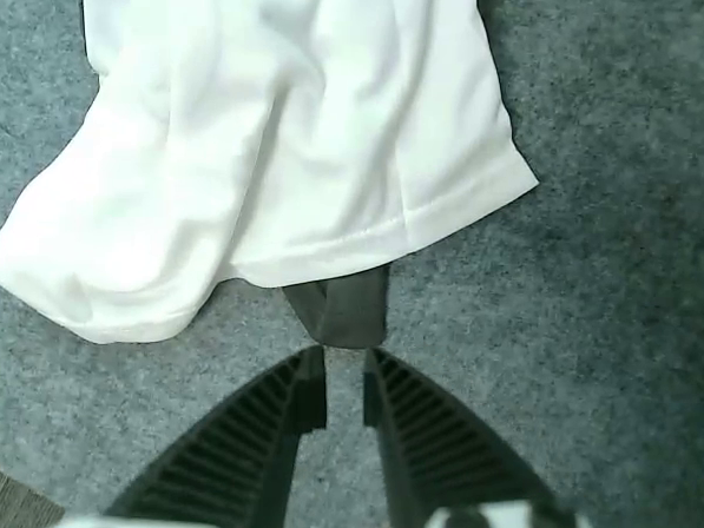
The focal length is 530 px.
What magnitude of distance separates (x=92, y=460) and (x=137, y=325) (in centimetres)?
8.3

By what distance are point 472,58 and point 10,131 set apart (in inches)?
8.58

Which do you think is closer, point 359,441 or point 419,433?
point 419,433

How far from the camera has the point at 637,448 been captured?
0.813 feet

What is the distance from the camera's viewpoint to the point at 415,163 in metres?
0.22

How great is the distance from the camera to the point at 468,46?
0.691 ft

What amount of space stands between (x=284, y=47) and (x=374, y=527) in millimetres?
218

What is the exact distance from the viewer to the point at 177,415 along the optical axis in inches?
10.42

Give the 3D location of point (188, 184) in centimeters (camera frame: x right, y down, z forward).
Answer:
(-6.5, -3.2, 21.4)

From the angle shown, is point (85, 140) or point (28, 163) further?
point (28, 163)

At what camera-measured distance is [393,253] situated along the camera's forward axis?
9.39 inches

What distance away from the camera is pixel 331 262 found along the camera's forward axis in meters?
0.24

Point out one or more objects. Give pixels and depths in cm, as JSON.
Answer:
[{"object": "dark cloth", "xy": [340, 312], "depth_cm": 24.1}]

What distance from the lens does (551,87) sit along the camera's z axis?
0.776 feet

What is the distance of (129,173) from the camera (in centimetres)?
22.4

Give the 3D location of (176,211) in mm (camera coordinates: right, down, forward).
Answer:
(-71, -21, 217)

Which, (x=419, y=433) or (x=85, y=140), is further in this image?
(x=85, y=140)

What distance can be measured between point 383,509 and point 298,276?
0.397 feet
